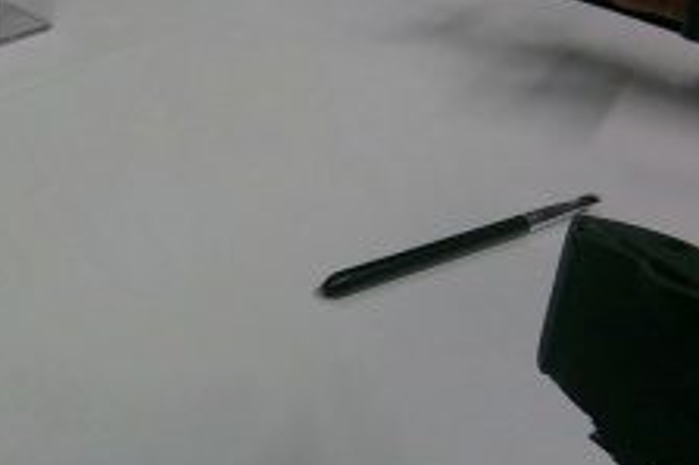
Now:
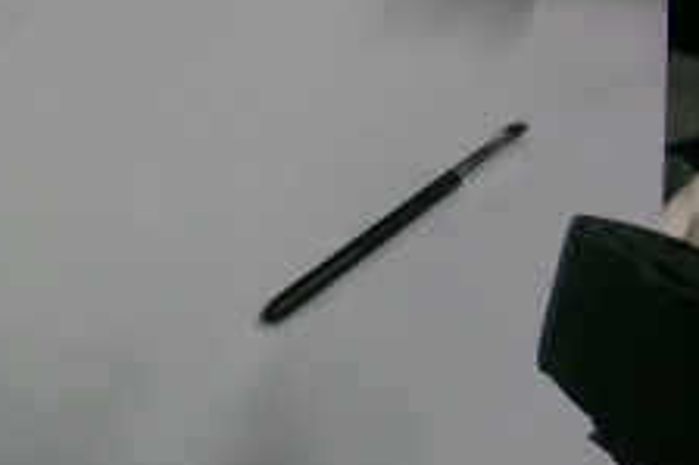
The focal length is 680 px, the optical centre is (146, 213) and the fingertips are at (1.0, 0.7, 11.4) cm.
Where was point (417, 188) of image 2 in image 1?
[486, 222]
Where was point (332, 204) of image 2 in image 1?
[398, 219]
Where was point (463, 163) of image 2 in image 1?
[533, 213]
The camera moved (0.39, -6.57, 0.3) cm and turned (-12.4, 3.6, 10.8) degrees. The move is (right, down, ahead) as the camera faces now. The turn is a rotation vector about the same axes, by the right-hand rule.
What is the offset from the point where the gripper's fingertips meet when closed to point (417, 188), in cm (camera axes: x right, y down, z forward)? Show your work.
In image 1: (486, 222)
Lens distortion: small
With the camera's turn undone = (486, 222) rotated by (12.4, -3.6, -10.8) degrees = (425, 15)
Parallax in y = 15 - 188 = -173 px
Pixels from centre = 15 - 213 = -198 px
Depth = (focal length × move down - pixels from centre × move ahead) / parallax = (680 × (-6.57) - (-198) × 0.3) / (-173) = (-4467.6 - (-59.4)) / (-173) = -4408.2 / (-173) = 25.5 cm
Right of the camera = (x - centre x) × depth / focal length = (417 - 146) × 25.5 / 680 = 10.2 cm
Down from the camera = (y - centre y) × depth / focal length = (188 - 213) × 25.5 / 680 = -0.9 cm
From the fingertips = (right, down, depth) - fingertips = (10.2, -0.9, 25.5) - (1.0, 0.7, 11.4) = (9.2, -1.6, 14.1) cm
Is that point where the fingertips would close? no
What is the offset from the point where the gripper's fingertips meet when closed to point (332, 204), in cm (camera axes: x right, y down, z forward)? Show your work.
In image 1: (398, 219)
Lens distortion: small
With the camera's turn undone = (398, 219) rotated by (12.4, -3.6, -10.8) degrees = (340, 28)
Parallax in y = 28 - 204 = -176 px
Pixels from centre = 28 - 213 = -185 px
Depth = (focal length × move down - pixels from centre × move ahead) / parallax = (680 × (-6.57) - (-185) × 0.3) / (-176) = (-4467.6 - (-55.5)) / (-176) = -4412.1 / (-176) = 25.1 cm
Right of the camera = (x - centre x) × depth / focal length = (332 - 146) × 25.1 / 680 = 6.9 cm
Down from the camera = (y - centre y) × depth / focal length = (204 - 213) × 25.1 / 680 = -0.3 cm
From the fingertips = (right, down, depth) - fingertips = (6.9, -0.3, 25.1) - (1.0, 0.7, 11.4) = (5.9, -1.0, 13.7) cm
Is that point where the fingertips would close? no
